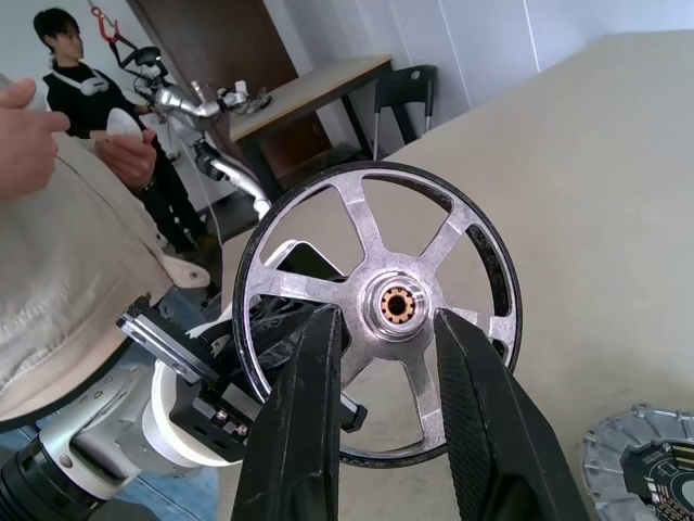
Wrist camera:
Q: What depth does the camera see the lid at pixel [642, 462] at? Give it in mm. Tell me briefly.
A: Looks like 183mm.
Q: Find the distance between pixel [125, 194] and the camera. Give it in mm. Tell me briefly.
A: It's roughly 673mm from the lens.
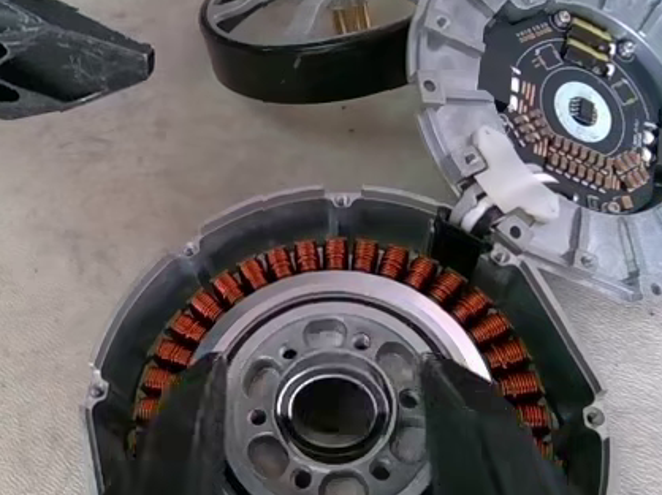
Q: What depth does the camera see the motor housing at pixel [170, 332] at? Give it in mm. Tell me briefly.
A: Looks like 122mm.
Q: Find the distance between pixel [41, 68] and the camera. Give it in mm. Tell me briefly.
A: It's roughly 91mm from the lens.
